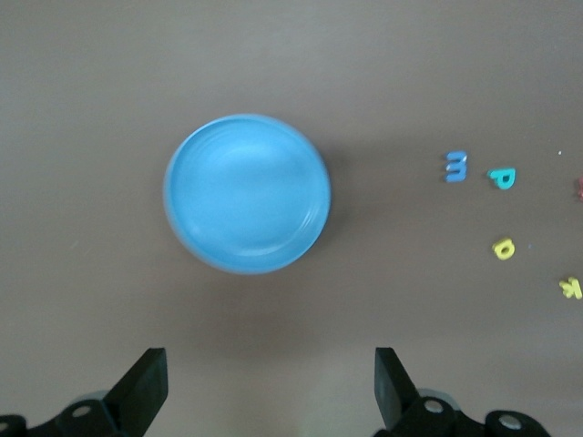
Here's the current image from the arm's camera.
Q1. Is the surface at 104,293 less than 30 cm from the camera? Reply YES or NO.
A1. NO.

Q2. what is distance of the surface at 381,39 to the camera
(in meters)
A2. Roughly 0.393 m from the viewpoint.

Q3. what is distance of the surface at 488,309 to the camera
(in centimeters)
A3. Roughly 51.0 cm from the viewpoint.

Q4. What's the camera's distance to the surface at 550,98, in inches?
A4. That's 16.4 in.

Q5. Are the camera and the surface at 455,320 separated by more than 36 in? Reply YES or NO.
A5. NO.

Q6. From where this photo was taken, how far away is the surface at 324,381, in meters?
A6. Looks like 0.547 m.

